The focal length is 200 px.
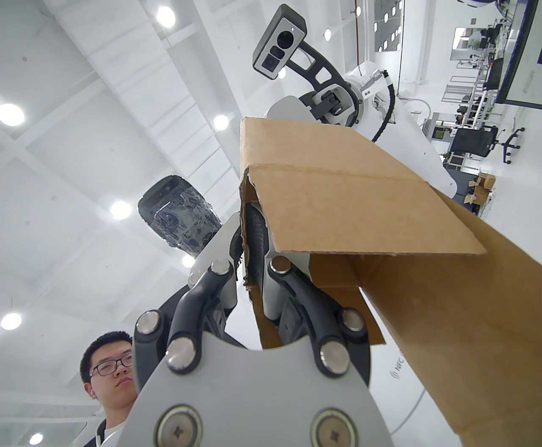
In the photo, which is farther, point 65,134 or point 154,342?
point 65,134

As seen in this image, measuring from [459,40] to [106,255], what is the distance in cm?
747.8

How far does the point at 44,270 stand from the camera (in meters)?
2.416

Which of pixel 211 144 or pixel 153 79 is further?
pixel 211 144

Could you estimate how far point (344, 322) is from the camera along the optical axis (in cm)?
6.7

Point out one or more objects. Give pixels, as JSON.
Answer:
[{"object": "carton", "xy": [346, 203]}]

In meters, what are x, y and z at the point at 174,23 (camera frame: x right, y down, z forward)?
(-1.329, -2.917, 2.872)

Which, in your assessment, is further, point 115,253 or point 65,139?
point 115,253

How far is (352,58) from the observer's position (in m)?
5.319

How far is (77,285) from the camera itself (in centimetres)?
271.9

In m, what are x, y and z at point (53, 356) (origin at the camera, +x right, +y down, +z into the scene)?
(-3.119, 2.092, 2.761)

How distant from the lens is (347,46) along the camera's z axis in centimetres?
509.0

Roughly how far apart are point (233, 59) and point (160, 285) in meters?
4.099

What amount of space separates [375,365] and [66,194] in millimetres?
3337

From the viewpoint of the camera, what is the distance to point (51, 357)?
2.746 metres

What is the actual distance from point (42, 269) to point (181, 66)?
3.414 meters

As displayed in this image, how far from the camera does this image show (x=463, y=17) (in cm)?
326.6

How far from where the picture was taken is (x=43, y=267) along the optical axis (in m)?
2.403
